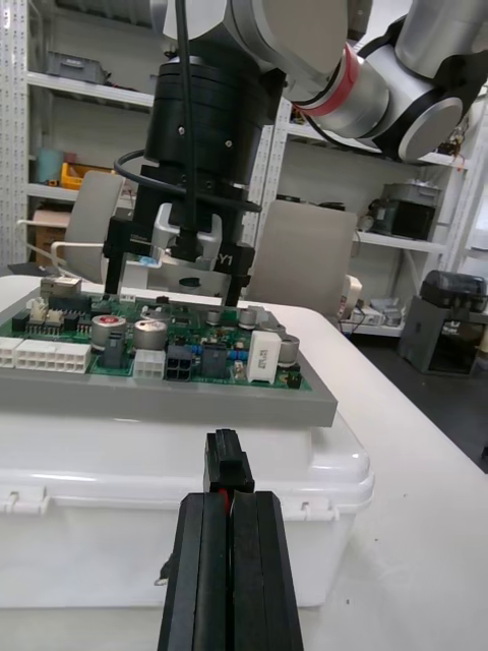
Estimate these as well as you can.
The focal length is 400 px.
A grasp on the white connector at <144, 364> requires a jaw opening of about 1.4 cm.
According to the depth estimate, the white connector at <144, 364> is 19.2 cm from the camera.
